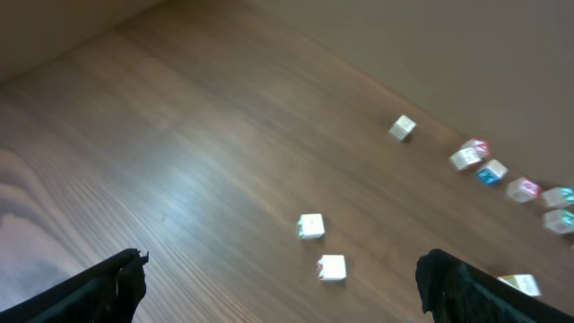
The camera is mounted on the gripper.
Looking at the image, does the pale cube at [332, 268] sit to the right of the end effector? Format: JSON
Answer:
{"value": true}
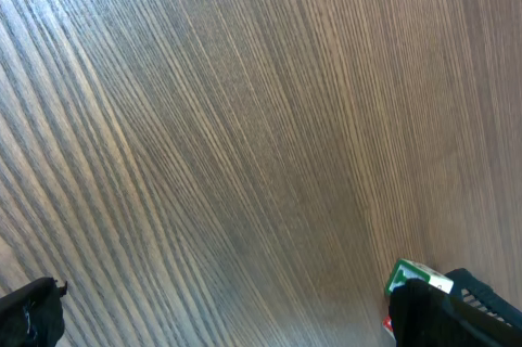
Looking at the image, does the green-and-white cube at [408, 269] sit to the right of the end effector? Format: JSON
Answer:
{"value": true}
